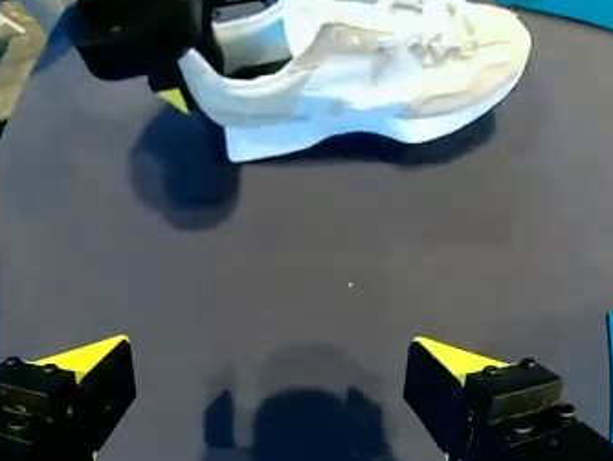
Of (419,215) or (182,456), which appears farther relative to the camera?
(419,215)

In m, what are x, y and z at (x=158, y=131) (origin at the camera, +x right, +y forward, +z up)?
(-0.142, 0.344, 0.095)

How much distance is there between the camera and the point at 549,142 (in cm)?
33.7

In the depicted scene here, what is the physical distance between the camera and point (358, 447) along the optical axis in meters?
0.249

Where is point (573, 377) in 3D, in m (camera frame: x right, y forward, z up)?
(0.231, 0.257, -0.129)

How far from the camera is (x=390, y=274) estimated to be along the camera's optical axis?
29.4cm

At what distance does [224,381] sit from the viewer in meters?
0.267

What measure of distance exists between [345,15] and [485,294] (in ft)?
0.787

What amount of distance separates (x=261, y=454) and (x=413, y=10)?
35.5cm

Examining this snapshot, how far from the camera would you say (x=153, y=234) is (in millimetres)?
307

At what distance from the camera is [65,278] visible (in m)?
0.292

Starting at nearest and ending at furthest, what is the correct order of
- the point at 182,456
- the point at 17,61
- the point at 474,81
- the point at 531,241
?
the point at 182,456 → the point at 474,81 → the point at 531,241 → the point at 17,61

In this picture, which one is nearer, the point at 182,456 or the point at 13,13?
the point at 182,456

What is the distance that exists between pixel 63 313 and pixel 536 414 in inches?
13.32

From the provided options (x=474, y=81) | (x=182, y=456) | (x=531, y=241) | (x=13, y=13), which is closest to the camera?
(x=182, y=456)

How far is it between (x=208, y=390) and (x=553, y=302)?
11.43 inches

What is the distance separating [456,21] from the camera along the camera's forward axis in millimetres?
260

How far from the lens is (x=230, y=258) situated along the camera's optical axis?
300 millimetres

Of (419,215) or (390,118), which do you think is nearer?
(390,118)

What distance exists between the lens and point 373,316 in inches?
11.15

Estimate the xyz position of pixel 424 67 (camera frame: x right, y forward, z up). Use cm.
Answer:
(9.2, 26.5, 12.2)

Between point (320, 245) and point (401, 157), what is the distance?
10.8 centimetres

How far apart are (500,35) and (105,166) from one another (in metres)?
0.378
